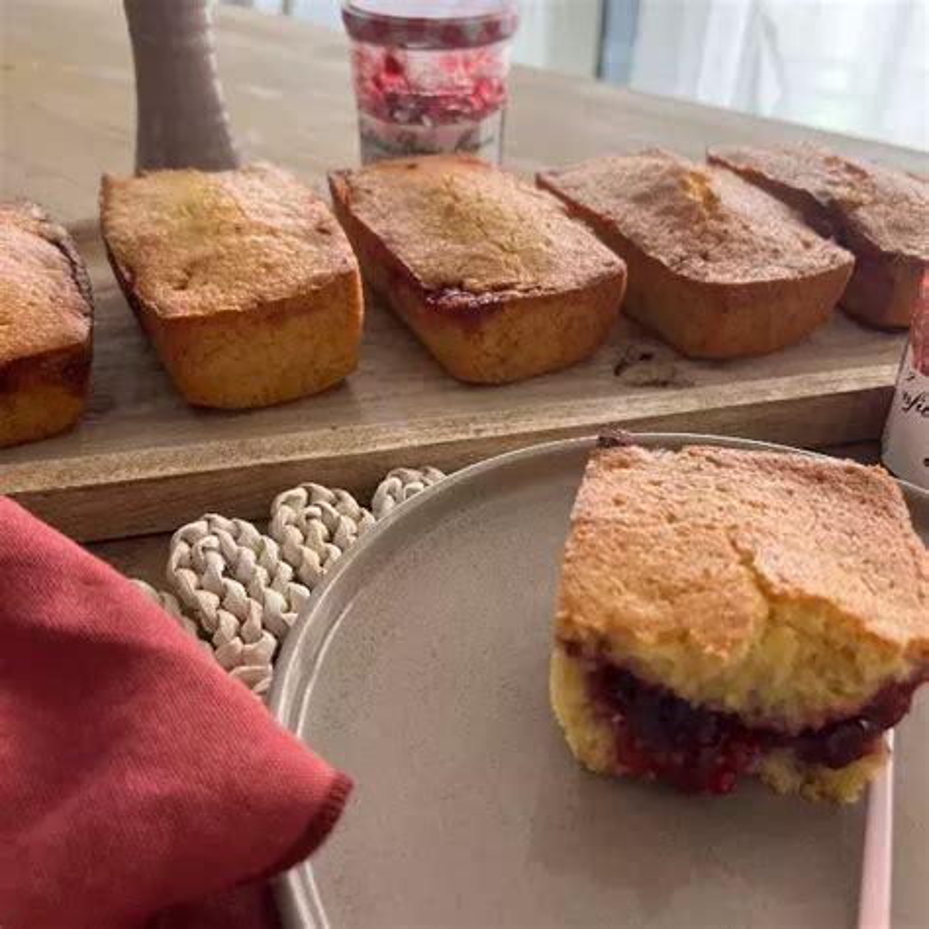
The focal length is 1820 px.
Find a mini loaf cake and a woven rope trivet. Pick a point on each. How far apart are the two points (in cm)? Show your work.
Mini loaf cake: pixel (704, 251), depth ≈ 45.7 cm
Woven rope trivet: pixel (269, 567), depth ≈ 37.6 cm
Difference in the image plane ≈ 12.5 cm
Depth difference = 45.7 - 37.6 = 8.1 cm
Straight-line distance = √(difference in the image plane² + depth difference²) = √(12.5² + 8.1²) = 14.9 cm
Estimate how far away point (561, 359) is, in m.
0.449
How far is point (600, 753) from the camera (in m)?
0.336
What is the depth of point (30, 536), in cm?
33.8
